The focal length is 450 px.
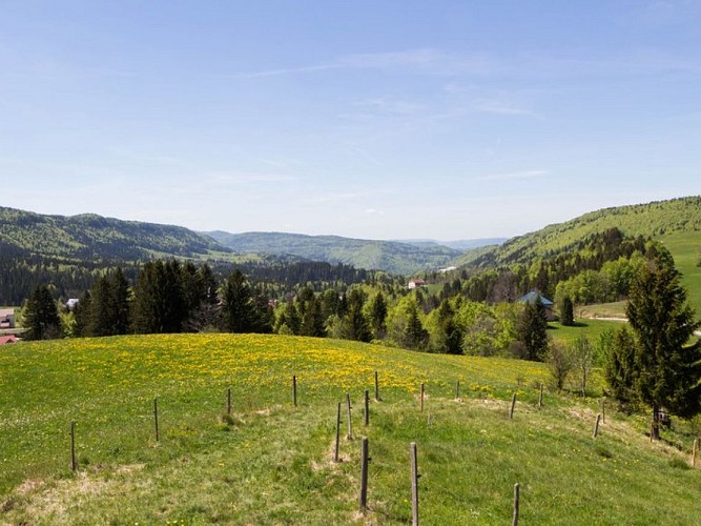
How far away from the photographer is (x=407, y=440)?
64.0ft

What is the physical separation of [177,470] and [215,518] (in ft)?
16.1

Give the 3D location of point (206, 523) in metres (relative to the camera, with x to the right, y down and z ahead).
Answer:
(-4.10, 7.42, 12.83)

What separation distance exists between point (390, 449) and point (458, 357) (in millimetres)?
53187

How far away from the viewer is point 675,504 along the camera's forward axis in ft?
56.0

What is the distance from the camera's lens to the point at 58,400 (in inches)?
1248

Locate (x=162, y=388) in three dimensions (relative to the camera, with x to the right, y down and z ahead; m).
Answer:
(-14.17, 9.50, 34.00)

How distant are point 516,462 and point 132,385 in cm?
2964

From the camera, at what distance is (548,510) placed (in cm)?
1476

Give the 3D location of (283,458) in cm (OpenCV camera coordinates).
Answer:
(-259, 752, 1732)

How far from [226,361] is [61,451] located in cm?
2286

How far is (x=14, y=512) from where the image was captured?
46.4ft

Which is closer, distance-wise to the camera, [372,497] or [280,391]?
[372,497]

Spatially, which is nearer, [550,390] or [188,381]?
[188,381]

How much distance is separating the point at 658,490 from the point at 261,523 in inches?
642

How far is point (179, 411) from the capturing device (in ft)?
90.8

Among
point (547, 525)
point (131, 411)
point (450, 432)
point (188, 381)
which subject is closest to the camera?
point (547, 525)

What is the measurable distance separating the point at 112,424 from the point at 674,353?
36.3 meters

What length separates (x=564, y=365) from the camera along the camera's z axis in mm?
47329

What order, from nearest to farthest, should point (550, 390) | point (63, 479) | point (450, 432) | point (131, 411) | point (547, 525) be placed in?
1. point (547, 525)
2. point (63, 479)
3. point (450, 432)
4. point (131, 411)
5. point (550, 390)

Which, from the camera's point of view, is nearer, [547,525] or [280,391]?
[547,525]

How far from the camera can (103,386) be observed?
35314mm

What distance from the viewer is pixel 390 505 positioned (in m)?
13.8
